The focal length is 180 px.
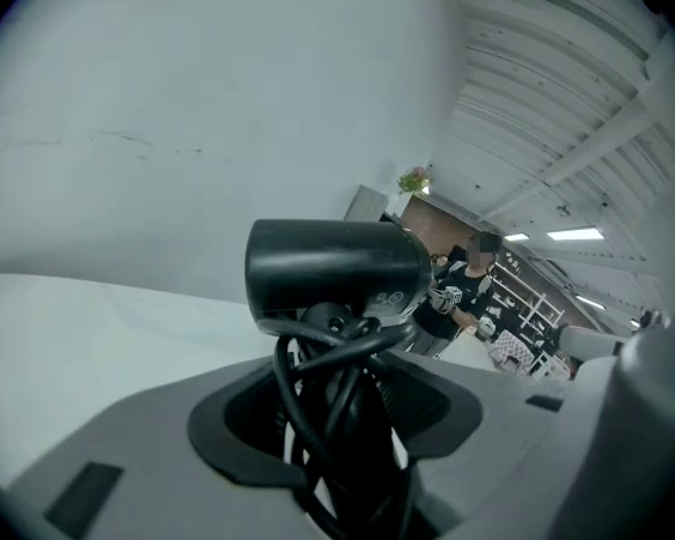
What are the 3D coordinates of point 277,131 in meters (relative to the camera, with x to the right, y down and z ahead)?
(-0.120, -0.276, 0.297)

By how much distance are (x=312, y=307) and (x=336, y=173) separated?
1.724ft

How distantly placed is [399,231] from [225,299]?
47.5 centimetres

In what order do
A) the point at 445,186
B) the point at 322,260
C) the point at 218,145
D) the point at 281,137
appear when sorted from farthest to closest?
the point at 445,186, the point at 281,137, the point at 218,145, the point at 322,260

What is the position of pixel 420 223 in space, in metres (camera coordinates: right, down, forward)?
(2.558, -1.438, 5.180)

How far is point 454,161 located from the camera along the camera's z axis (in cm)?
272.0

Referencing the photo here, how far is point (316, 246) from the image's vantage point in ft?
0.35

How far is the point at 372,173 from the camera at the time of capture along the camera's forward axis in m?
0.70

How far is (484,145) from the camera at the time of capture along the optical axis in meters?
1.79

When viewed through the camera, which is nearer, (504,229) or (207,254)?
(207,254)

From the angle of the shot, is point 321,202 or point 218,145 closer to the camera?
point 218,145

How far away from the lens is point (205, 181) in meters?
0.25

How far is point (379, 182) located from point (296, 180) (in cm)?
53.3

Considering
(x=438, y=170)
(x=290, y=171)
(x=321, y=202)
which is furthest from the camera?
(x=438, y=170)

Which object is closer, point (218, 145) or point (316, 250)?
point (316, 250)

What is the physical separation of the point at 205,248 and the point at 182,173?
154 millimetres

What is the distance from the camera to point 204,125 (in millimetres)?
193

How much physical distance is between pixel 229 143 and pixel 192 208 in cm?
13.0

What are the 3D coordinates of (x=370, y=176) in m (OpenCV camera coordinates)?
(0.138, -0.392, 0.701)

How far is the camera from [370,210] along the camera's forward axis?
0.67m

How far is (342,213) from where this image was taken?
697 mm

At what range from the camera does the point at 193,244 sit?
29.1 cm

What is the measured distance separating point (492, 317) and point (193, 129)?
20.218 feet
